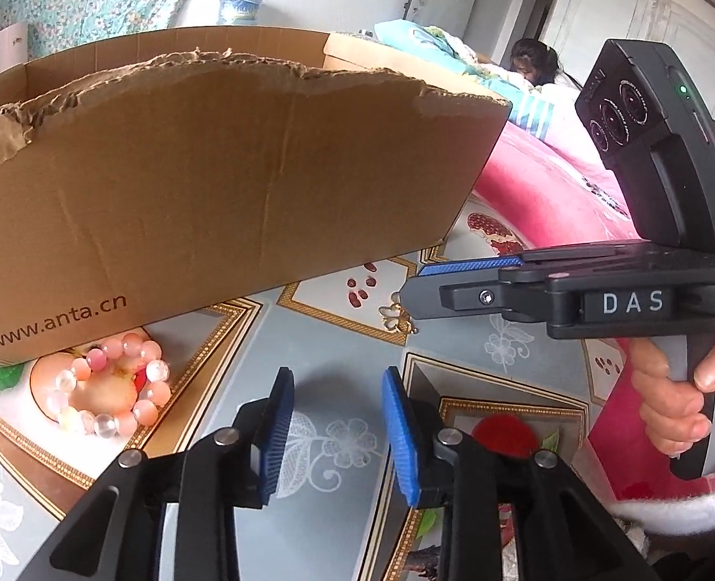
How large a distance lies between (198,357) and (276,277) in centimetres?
5.5

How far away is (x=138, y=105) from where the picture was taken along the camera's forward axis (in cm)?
6.3

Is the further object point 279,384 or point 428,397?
point 428,397

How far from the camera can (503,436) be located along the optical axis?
0.14m

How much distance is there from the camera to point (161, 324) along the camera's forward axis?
130 millimetres

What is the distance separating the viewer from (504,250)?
0.25 meters

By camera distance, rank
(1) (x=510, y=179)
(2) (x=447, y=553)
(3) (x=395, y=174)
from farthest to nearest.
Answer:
(1) (x=510, y=179)
(3) (x=395, y=174)
(2) (x=447, y=553)

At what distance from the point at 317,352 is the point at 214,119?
0.345ft

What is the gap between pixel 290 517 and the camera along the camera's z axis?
3.66 inches

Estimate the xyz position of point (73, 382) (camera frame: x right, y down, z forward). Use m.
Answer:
(-0.119, 0.038, 0.093)

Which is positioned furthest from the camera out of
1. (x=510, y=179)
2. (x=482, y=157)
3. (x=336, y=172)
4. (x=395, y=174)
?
(x=510, y=179)

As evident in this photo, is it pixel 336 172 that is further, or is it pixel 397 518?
pixel 336 172

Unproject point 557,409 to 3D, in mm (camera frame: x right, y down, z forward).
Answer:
(118, 68, 155)

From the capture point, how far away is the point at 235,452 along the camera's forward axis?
6.9 cm

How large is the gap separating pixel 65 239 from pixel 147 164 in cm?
4.0

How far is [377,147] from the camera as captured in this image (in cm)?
12.7

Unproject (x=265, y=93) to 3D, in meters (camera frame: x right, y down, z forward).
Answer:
(-0.027, -0.061, 0.083)

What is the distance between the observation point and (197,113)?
0.08m

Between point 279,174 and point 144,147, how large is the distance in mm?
51

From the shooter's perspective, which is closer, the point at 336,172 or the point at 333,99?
the point at 333,99

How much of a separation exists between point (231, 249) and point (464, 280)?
9.6 cm

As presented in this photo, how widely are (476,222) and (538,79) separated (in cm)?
143.0

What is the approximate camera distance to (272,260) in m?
0.15
